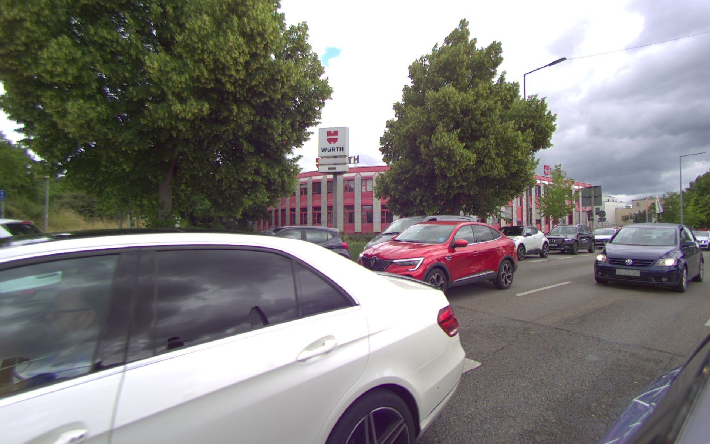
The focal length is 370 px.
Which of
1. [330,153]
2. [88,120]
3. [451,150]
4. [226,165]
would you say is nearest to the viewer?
[88,120]

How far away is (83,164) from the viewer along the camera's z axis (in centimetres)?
1112

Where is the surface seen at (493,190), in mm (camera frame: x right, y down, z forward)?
(8183, -1507, 20972)

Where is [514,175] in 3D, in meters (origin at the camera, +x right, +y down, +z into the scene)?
(8.14, -2.01, 18.17)

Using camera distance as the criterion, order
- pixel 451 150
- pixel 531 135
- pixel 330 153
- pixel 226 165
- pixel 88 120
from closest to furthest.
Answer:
pixel 88 120
pixel 226 165
pixel 451 150
pixel 531 135
pixel 330 153

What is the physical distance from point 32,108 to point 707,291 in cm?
1829

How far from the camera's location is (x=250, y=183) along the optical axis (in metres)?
11.9

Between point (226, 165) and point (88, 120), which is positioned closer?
point (88, 120)

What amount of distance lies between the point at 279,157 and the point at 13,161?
27.0m

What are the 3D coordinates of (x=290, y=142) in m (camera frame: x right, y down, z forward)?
(-1.95, -2.37, 12.02)

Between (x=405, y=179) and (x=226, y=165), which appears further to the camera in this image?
(x=405, y=179)

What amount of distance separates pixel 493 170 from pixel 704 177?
206 feet

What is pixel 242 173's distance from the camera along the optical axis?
37.1 feet

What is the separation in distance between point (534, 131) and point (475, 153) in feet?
19.2

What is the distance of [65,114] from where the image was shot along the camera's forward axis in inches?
360

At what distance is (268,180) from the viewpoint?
12.6 meters

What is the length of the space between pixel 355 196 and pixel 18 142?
31.8 metres

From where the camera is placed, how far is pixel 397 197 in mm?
20717

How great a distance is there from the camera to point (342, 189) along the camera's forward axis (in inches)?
1620

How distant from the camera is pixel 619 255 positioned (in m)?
8.83

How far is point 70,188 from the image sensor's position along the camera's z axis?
11.5m

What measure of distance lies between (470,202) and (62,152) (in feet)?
64.7

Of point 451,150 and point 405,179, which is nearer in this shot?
point 451,150
